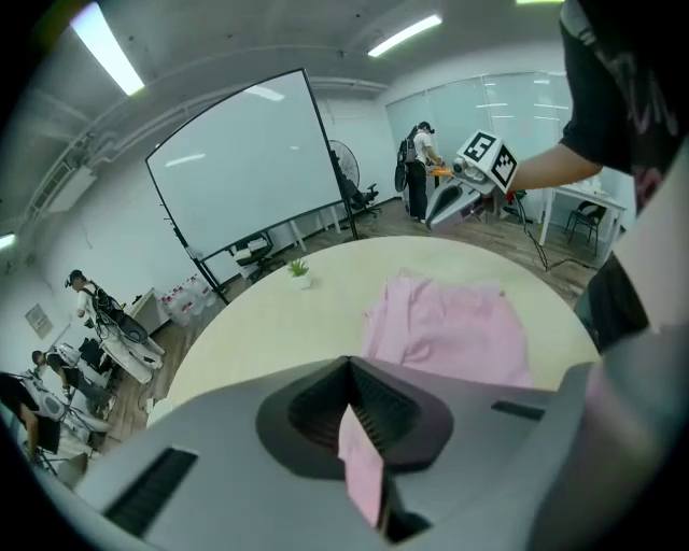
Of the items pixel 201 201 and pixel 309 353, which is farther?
pixel 201 201

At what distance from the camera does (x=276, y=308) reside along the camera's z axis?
438mm

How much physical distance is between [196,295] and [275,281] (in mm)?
2590

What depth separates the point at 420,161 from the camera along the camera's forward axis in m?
1.928

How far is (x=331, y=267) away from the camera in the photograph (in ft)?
1.762

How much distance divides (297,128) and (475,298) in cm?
113.2

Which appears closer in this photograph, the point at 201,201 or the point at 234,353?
the point at 234,353

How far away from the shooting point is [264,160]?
0.780 meters

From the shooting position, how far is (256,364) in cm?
29.5

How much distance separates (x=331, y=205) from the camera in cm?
101.4

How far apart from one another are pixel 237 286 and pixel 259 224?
1.975 meters

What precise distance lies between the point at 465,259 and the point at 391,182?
4.237 meters

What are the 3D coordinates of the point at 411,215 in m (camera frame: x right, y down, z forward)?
(1.168, -1.057, 2.609)

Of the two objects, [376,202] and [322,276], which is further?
[376,202]

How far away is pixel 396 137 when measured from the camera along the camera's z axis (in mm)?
3076

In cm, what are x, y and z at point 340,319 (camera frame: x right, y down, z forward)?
(-0.8, 9.2, 34.1)

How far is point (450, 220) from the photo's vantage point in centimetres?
23.5
